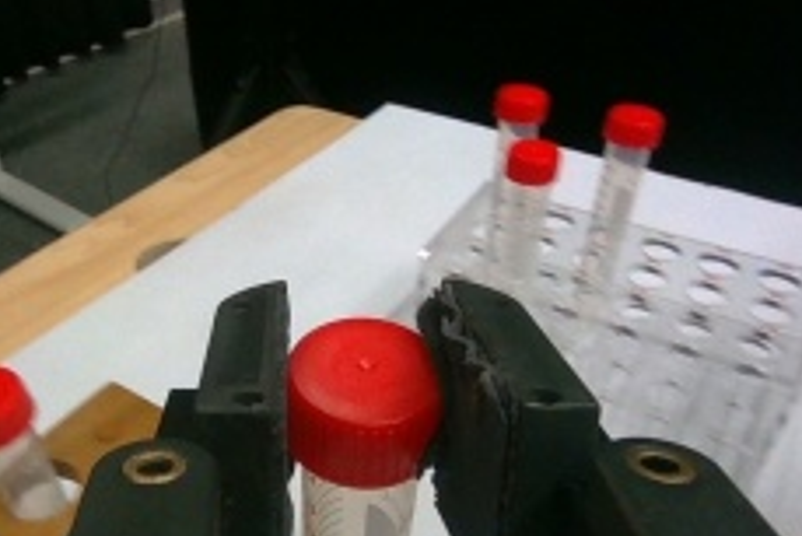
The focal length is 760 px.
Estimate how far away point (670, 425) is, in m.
0.32
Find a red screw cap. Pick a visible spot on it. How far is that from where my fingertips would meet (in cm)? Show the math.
Where the fingertips would meet: at (355, 374), depth ≈ 11.4 cm
Red screw cap: at (365, 383), depth ≈ 8.5 cm
Ahead = object depth − fingertip depth = 8.5 − 11.4 = -2.9 cm
Right of the fingertips ≈ -0.1 cm
Down from the fingertips ≈ -0.1 cm
Total distance = √(ahead² + right² + down²) = √((-2.9)² + (-0.1)² + (-0.1)²) = 2.9 cm
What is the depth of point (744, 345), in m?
0.29
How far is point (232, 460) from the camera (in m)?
0.07
